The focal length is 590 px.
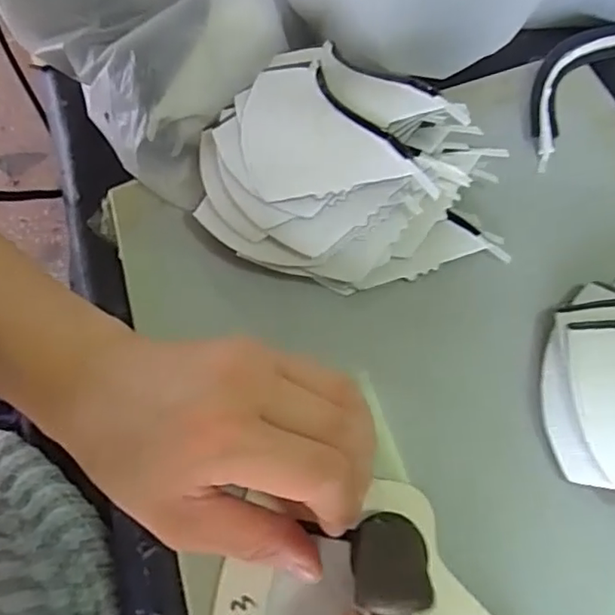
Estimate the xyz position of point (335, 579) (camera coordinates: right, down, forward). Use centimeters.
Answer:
(1.2, 10.5, 24.8)

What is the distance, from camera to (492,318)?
28.2 cm

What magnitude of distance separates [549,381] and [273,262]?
0.440ft

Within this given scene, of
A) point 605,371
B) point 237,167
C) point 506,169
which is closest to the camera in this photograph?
point 605,371

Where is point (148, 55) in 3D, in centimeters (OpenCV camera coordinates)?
(-8.0, -12.8, 29.2)

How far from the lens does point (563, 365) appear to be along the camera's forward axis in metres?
0.256

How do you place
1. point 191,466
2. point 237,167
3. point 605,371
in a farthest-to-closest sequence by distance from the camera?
point 237,167 → point 605,371 → point 191,466

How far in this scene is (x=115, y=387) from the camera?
235mm

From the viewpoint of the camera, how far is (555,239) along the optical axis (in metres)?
0.294

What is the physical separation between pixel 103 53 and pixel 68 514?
0.247 m

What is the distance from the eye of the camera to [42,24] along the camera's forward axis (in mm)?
308

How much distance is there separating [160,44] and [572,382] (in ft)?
0.835

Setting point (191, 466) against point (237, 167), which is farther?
point (237, 167)

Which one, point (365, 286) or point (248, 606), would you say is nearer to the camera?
point (248, 606)

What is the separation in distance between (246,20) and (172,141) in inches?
3.10

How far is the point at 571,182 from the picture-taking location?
0.301 meters

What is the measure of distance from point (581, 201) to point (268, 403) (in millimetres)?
197

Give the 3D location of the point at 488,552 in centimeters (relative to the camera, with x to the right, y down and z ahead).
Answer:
(7.8, 10.2, 26.3)

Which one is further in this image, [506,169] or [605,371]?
[506,169]

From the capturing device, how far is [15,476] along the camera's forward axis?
0.360m

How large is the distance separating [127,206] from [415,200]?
0.516 ft

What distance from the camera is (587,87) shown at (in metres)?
0.323

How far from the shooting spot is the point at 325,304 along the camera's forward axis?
0.294 metres
